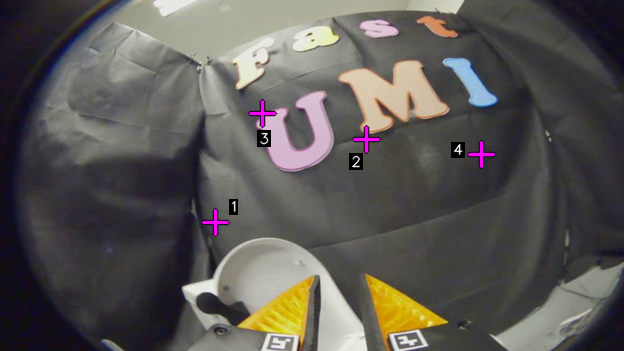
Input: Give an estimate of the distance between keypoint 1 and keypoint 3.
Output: 21.6 inches
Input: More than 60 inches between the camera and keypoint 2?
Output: Nope
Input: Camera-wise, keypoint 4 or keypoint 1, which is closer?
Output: Keypoint 4
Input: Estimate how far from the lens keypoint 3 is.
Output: 32.9 inches
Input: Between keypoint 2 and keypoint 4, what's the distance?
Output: 15.5 inches
